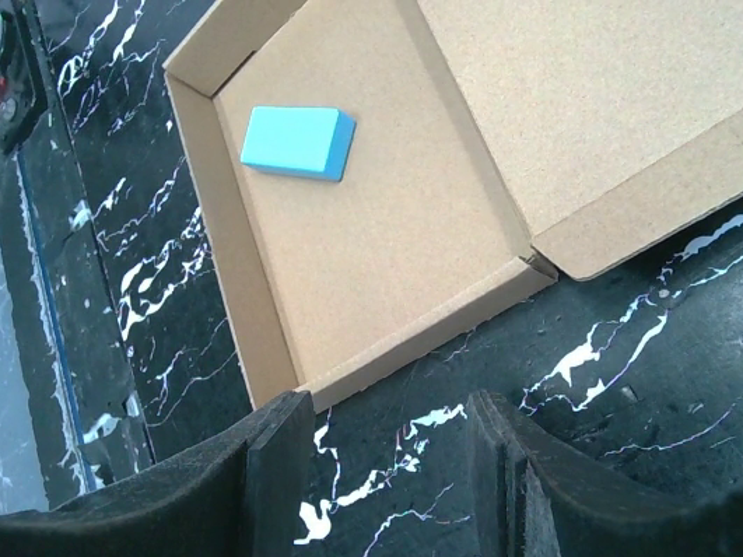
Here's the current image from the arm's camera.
the small blue block width (mm): 31
the box observed depth (mm): 170
depth at the small blue block (mm): 255
est. distance the box near (540, 136) to the small blue block near (291, 140) (mm): 131
